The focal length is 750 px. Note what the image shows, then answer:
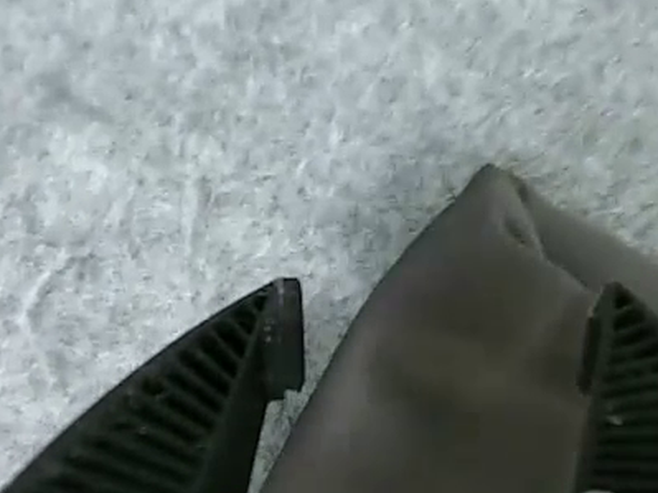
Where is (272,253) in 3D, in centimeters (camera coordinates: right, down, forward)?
(-1.1, 0.1, 15.0)

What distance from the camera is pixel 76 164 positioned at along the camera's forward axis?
0.138 m

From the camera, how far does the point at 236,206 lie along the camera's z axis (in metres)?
0.145

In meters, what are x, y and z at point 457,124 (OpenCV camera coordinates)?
(0.025, -0.023, 0.143)

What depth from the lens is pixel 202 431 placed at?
0.096m

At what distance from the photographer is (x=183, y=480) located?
0.289 ft

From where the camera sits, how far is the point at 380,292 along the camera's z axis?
151 millimetres

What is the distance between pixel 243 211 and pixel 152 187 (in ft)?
0.058

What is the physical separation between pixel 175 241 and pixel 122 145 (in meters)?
0.021

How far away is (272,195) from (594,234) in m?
0.066

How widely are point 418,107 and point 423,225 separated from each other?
0.94 inches

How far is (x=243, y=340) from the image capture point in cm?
11.5

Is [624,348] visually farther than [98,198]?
No

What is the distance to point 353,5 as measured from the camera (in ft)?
0.433

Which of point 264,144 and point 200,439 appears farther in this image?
point 264,144

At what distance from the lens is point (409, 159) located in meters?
0.145

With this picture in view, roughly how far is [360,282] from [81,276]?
55 mm

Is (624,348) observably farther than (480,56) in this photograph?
No

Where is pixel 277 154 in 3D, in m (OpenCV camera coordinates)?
(-0.010, -0.018, 0.141)

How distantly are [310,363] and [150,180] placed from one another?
0.049 meters

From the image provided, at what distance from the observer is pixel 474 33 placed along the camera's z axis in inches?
5.37
